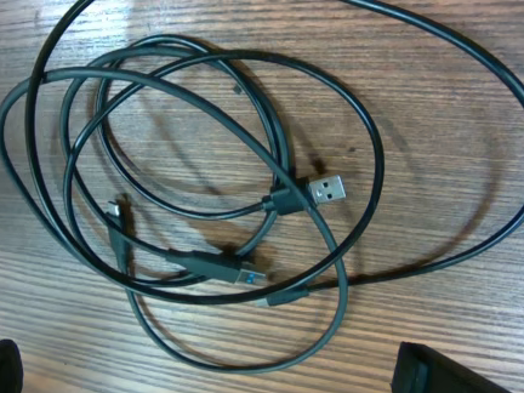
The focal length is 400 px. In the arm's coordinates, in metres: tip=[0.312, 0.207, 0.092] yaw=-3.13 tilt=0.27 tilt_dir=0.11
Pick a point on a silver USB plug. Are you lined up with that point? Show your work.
Silver USB plug: at (326, 192)
Where the gripper would land: (271, 207)
Gap right in the picture ≈ 0.023 m
Gap up in the picture ≈ 0.010 m
Picture right, in the arm's axes = (cos(yaw), sin(yaw)) = (cos(-3.13), sin(-3.13)) = (-1.000, -0.012)
Picture up, in the arm's axes = (-sin(yaw), cos(yaw)) = (0.012, -1.000)
Move = gap right × picture right + gap up × picture up = 0.023 × (-1.000, -0.012) + 0.010 × (0.012, -1.000) = (-0.023, -0.010) m
New position = tip + move = (0.312, 0.207) + (-0.023, -0.010) = (0.289, 0.197) m
Length of the move = √((-0.023)² + (-0.010)²) = 0.025 m
Lined up (within 0.02 m)? 0.025 ≥ 0.02, so no
